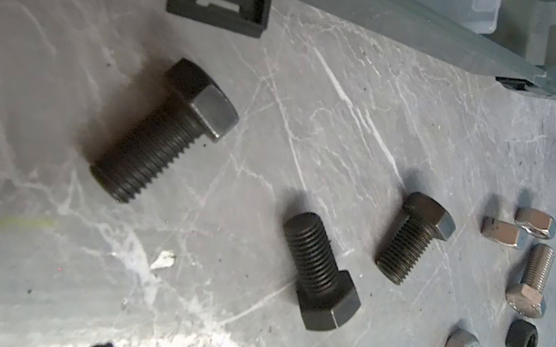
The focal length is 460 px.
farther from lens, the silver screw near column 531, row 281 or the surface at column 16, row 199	the silver screw near column 531, row 281
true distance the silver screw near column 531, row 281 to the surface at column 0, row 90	0.333 m
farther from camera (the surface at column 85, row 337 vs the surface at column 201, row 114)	the surface at column 85, row 337
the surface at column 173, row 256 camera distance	0.167 m
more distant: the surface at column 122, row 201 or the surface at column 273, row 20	the surface at column 273, row 20
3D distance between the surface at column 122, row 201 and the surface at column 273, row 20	0.078 m
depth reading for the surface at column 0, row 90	0.128 m
